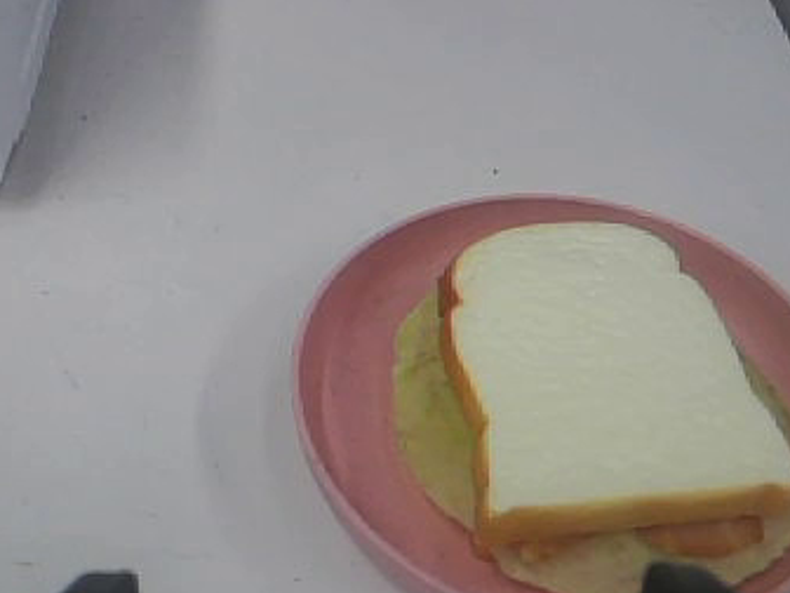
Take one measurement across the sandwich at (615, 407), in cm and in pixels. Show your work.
True span ≈ 12.0 cm
Opposite edges: (454, 517), (726, 332)
Span in the image = √((726 - 454)² + (517 - 332)²) = 329 px
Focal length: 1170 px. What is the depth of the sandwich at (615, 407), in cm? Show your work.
Depth = focal length · true span / span in the image = 1170 · 12.0 / 329 = 42.7 cm
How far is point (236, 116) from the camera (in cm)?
58.1
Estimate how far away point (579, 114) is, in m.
0.598
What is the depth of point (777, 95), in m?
0.619
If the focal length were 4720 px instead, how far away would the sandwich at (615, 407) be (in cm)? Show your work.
Depth = focal length · true span / span in the image = 4720 · 12.0 / 329 = 172.2 cm
